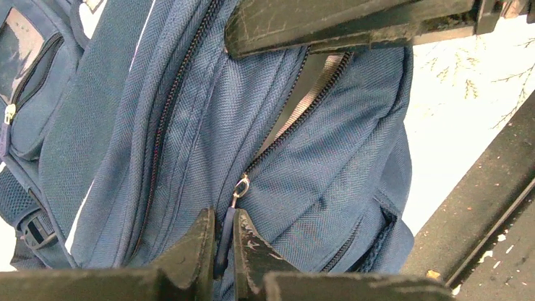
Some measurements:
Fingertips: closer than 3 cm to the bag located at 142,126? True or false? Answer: false
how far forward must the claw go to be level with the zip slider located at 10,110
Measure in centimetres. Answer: 15.1 cm
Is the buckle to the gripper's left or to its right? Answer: left
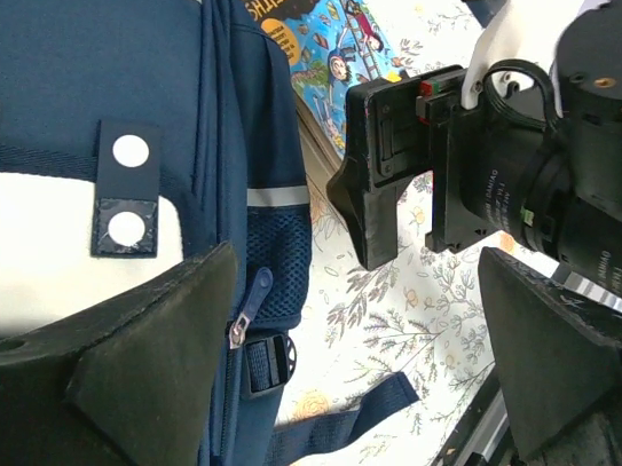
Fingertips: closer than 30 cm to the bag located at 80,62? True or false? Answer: true
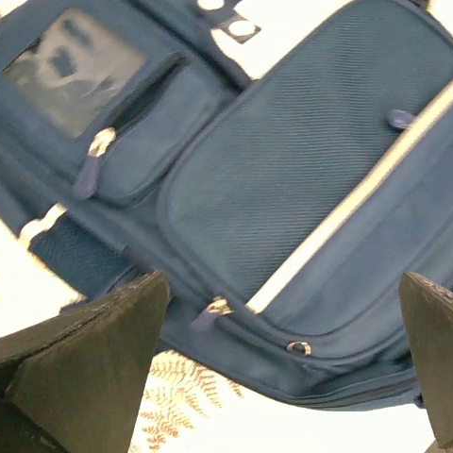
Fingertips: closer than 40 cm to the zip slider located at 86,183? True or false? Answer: true
